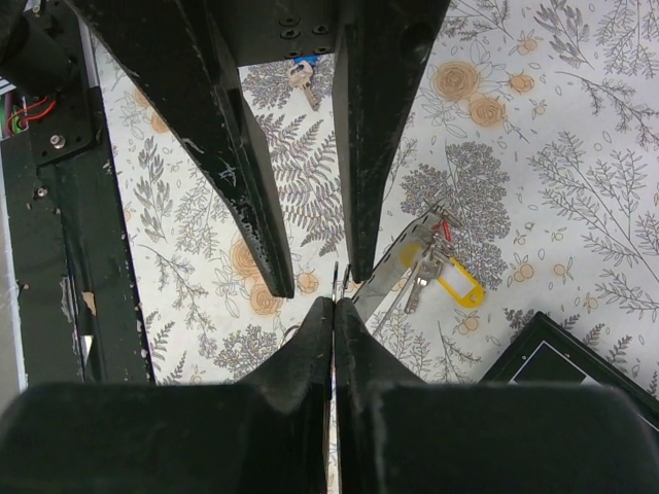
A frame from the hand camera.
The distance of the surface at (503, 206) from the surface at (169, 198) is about 30.2 cm.
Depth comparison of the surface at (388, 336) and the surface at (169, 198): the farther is the surface at (169, 198).
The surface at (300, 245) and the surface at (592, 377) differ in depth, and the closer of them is the surface at (592, 377).
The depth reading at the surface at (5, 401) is 41.0 cm.
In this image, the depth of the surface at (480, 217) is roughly 36.3 cm.
